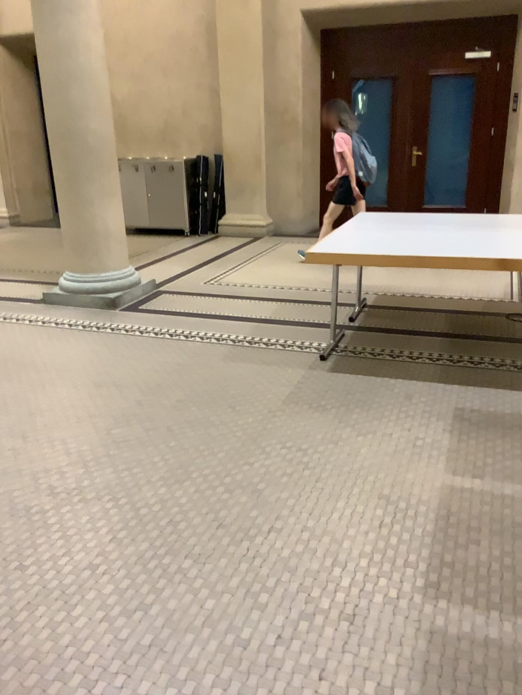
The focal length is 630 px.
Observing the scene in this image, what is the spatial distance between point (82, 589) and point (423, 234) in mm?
2967

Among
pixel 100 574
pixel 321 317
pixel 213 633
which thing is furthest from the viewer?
pixel 321 317

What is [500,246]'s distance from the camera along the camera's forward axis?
3744 millimetres

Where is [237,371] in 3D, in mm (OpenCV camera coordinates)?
(-144, 150, 3963)

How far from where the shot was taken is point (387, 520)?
244cm

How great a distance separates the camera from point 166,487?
107 inches

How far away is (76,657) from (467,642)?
3.77ft

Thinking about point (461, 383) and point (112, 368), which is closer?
point (461, 383)

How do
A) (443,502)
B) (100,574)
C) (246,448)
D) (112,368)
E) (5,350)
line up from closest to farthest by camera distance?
(100,574) < (443,502) < (246,448) < (112,368) < (5,350)

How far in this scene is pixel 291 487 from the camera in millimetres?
2689

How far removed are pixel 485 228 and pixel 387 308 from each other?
101 centimetres

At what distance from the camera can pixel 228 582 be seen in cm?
213

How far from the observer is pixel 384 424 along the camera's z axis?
3.22 metres

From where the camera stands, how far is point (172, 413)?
342 centimetres

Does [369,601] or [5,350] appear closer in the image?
[369,601]

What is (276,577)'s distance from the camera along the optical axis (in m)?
2.15

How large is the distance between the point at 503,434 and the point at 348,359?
1218 mm

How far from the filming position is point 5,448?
10.1 ft

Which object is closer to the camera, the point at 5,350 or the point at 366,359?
the point at 366,359

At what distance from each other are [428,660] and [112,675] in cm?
90

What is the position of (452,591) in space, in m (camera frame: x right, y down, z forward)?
(0.63, 0.80, 2.06)

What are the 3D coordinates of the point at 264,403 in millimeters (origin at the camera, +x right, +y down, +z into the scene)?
(21, 313, 3496)

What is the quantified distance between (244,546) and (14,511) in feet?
3.21
